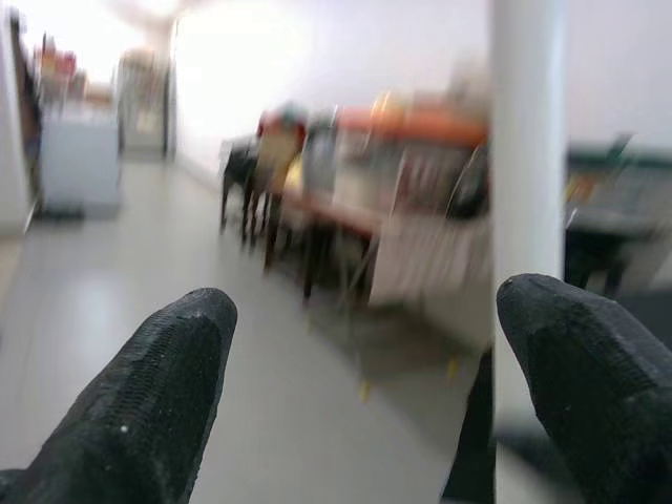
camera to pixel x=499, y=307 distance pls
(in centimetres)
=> 10.8 centimetres
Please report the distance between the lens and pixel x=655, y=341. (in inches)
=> 2.6 inches
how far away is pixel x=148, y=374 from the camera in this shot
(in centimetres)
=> 6.6 centimetres
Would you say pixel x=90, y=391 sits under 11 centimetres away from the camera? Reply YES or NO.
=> YES
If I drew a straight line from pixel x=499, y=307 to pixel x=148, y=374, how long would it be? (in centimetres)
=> 8.2 centimetres
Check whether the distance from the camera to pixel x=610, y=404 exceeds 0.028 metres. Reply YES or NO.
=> YES
